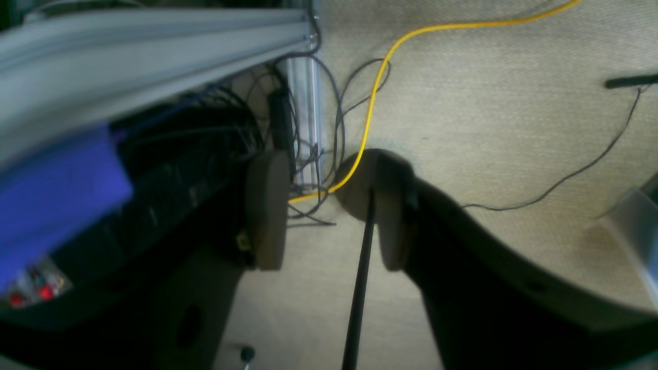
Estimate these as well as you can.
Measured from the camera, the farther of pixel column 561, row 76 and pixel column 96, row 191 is pixel column 561, row 76.
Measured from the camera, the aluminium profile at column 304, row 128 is 61.9 cm away.
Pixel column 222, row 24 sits 27.3 cm from the camera.
